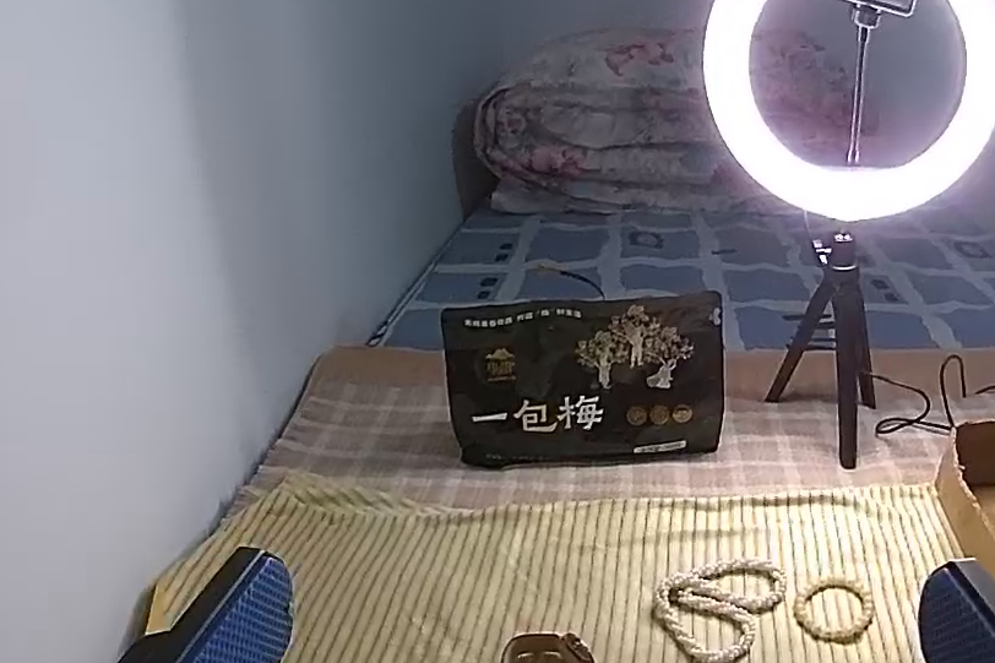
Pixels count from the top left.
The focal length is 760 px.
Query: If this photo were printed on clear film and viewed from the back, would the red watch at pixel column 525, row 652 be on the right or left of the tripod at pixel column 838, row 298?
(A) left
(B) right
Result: B
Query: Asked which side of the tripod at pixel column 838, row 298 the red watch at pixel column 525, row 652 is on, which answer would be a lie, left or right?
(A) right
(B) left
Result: A
